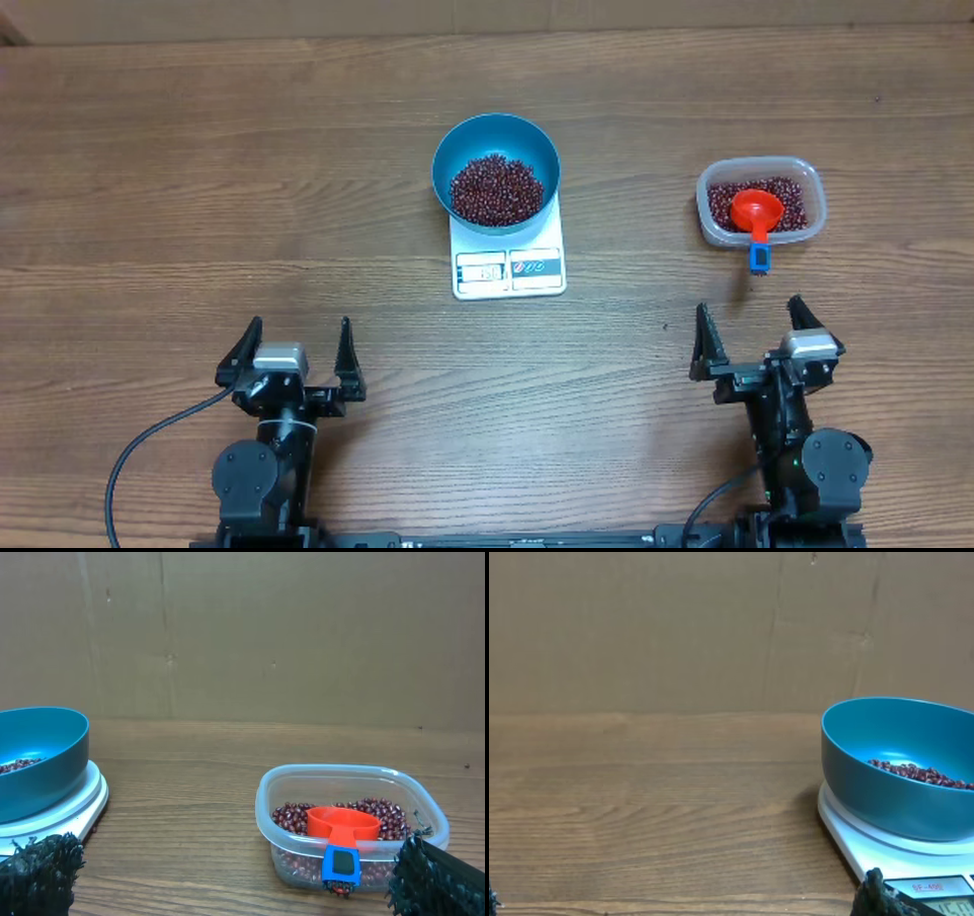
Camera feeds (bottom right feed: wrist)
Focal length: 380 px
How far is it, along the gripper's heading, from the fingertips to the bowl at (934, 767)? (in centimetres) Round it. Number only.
26

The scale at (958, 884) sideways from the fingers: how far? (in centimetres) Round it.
right by 21

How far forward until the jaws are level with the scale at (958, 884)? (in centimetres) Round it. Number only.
14

